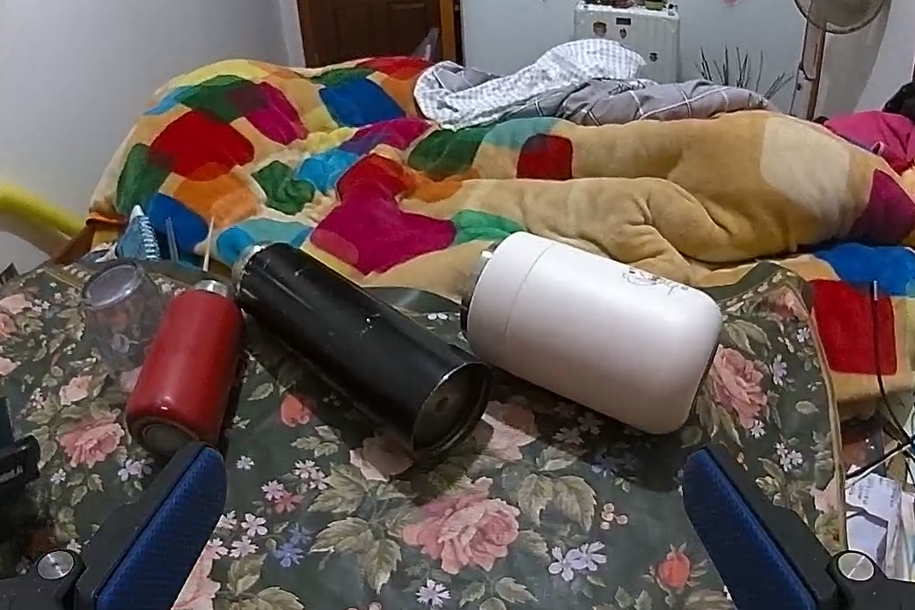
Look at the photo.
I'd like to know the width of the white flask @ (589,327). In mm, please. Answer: 79 mm
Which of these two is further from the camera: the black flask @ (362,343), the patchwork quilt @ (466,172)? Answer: The patchwork quilt
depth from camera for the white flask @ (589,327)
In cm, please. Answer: 27 cm
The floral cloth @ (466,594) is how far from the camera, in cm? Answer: 23 cm
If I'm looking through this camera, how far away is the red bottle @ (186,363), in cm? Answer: 30 cm
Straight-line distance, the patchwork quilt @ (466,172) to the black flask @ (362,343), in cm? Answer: 52 cm
